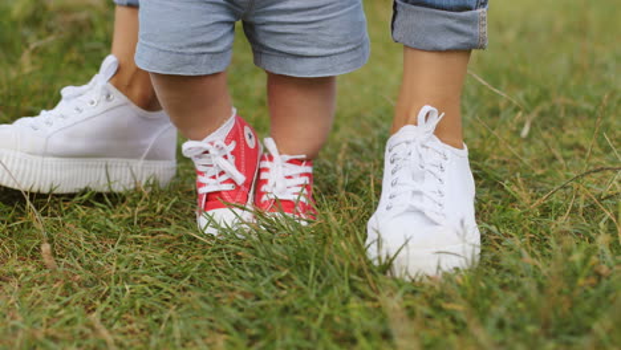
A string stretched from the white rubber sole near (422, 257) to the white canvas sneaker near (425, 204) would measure 5.9 cm.
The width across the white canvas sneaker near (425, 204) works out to 8.8 cm.
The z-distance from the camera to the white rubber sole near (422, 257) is 84.1 cm.
